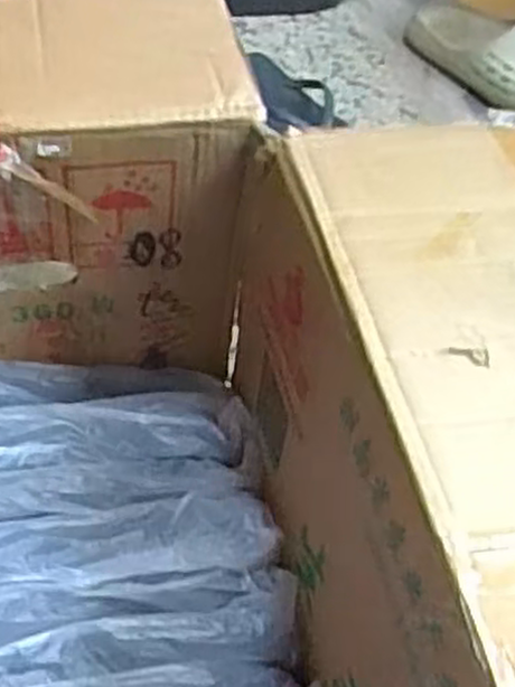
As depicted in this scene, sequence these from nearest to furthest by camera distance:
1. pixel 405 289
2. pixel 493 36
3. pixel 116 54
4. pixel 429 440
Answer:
pixel 429 440 < pixel 405 289 < pixel 116 54 < pixel 493 36

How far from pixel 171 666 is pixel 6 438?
0.610ft

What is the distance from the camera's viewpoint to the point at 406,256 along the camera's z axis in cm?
42.6

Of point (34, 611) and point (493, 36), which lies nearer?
point (34, 611)

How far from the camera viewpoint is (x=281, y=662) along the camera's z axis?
0.527 m

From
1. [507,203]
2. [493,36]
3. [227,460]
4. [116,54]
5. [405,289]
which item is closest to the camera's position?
[405,289]

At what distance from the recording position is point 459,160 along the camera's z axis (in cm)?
47.1

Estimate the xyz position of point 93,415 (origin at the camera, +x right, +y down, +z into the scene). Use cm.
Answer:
(-11.4, 5.0, 58.6)

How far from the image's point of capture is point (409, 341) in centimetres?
38.7

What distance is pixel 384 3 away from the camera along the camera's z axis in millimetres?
1149

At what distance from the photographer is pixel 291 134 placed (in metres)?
0.475

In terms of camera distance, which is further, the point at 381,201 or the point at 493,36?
the point at 493,36

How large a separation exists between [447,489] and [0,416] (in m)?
0.333

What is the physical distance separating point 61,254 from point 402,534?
0.902ft

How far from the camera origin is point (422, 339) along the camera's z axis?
1.276ft

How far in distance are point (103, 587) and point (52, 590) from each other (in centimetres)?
3.3

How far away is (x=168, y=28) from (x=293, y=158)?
0.434 ft

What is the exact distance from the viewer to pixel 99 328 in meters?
0.583

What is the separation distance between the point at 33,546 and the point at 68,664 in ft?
0.247

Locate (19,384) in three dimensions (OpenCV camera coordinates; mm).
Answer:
(-164, 28, 581)

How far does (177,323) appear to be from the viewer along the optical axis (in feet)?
1.960

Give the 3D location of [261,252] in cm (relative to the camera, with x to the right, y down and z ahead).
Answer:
(0.2, -5.8, 56.7)
